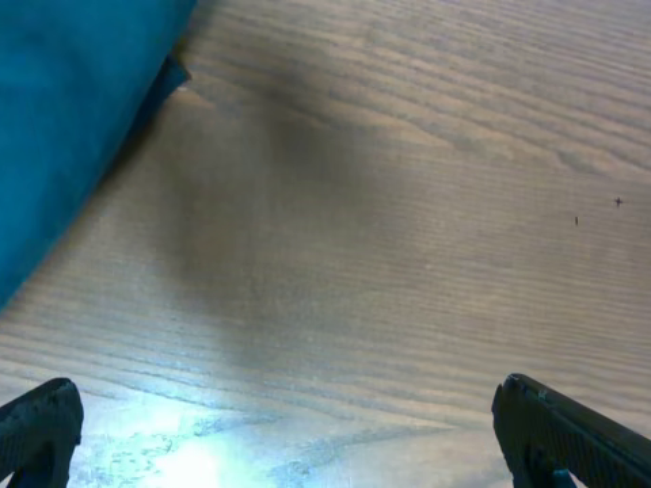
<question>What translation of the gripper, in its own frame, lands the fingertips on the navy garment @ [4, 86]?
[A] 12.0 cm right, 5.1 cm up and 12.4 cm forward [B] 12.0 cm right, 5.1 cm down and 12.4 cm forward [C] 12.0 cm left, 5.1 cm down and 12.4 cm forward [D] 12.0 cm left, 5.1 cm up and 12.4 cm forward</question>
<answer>D</answer>
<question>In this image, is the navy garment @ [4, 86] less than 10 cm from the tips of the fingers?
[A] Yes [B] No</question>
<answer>B</answer>
